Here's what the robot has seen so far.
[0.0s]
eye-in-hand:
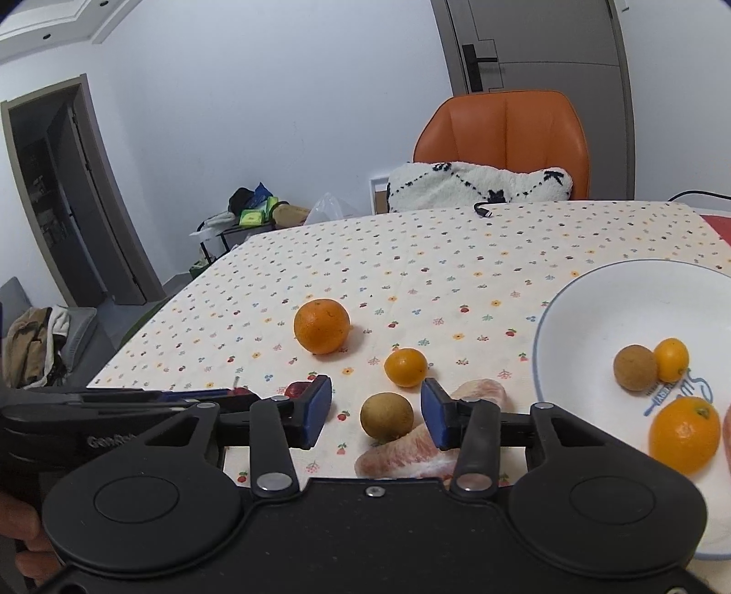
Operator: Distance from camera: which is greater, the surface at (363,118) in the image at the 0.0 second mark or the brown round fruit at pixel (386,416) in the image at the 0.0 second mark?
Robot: the surface at (363,118) in the image at the 0.0 second mark
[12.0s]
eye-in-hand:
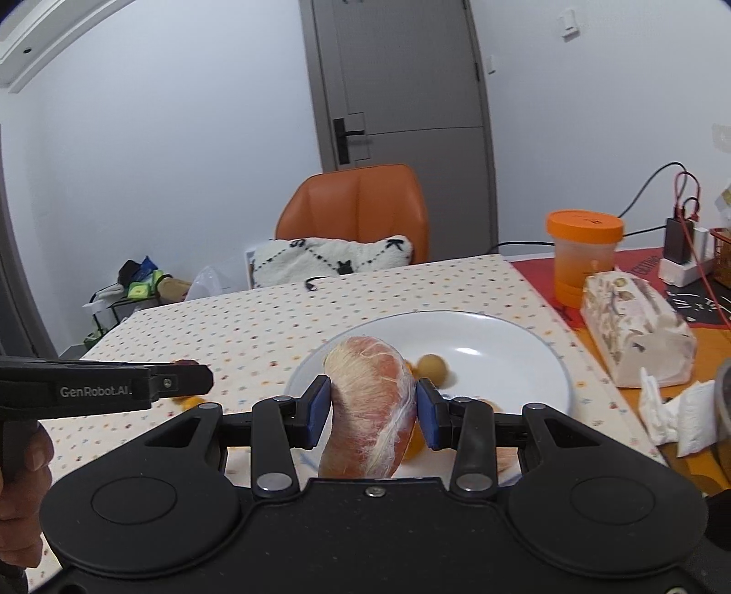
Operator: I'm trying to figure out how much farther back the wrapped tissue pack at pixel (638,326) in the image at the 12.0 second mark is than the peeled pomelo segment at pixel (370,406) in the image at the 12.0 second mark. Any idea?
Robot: 9 centimetres
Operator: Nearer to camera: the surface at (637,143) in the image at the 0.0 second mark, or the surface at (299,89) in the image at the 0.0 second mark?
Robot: the surface at (637,143) in the image at the 0.0 second mark
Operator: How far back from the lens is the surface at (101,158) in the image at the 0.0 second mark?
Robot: 179 centimetres
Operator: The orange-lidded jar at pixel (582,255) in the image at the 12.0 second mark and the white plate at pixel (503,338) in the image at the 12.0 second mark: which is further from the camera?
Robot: the orange-lidded jar
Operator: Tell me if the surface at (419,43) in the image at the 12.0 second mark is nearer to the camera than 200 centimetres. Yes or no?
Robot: yes
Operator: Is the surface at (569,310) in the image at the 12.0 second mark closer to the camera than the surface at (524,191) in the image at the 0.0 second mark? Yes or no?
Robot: yes
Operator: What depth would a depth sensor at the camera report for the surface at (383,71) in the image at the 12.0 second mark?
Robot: 141 centimetres
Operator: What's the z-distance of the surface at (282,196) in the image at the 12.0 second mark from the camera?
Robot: 165 centimetres
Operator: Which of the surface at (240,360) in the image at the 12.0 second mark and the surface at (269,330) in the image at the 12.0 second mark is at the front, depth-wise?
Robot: the surface at (240,360) in the image at the 12.0 second mark
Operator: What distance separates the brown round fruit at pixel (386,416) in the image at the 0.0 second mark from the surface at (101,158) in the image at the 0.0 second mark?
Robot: 288 centimetres
